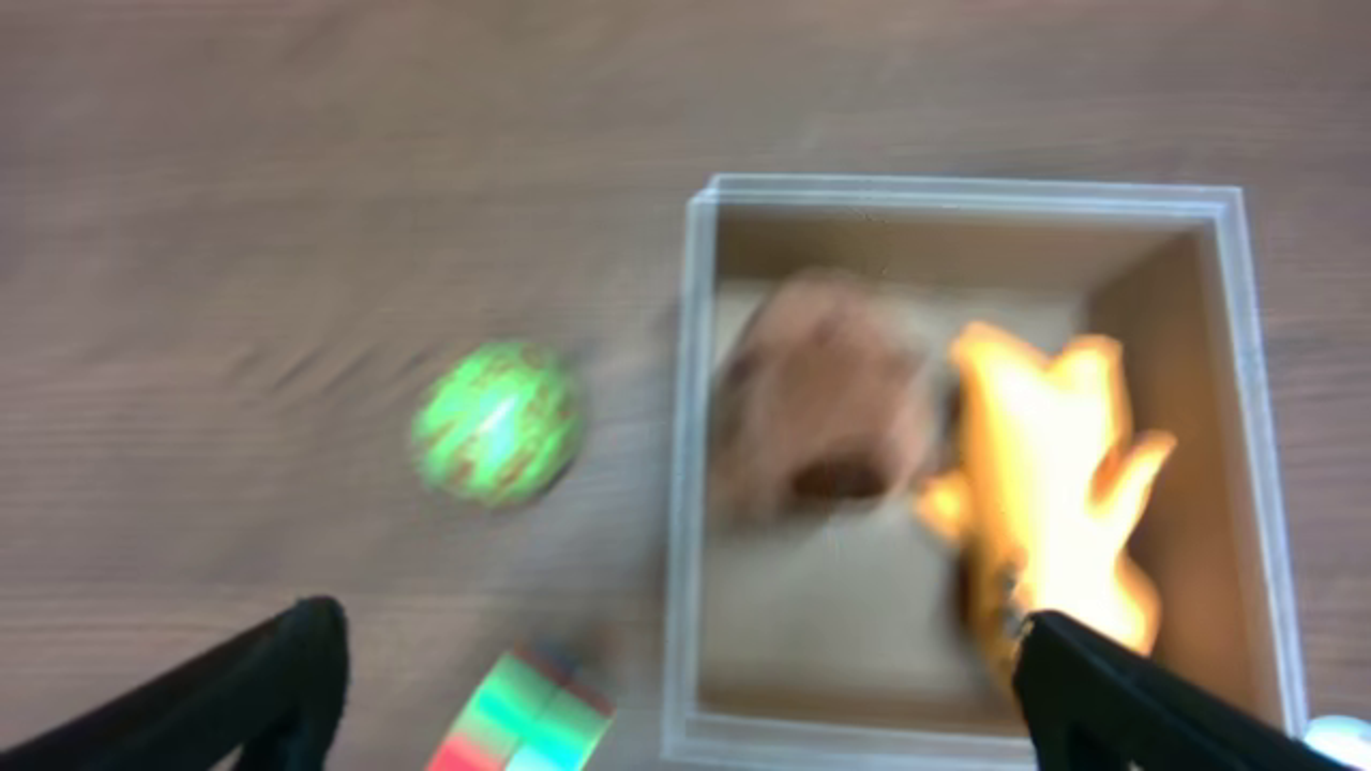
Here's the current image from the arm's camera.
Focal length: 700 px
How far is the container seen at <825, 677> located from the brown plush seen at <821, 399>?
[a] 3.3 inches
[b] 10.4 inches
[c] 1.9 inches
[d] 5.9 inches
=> [d]
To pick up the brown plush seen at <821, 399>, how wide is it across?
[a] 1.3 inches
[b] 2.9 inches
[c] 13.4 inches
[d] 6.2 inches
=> [b]
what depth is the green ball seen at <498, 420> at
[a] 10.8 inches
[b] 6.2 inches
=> [a]
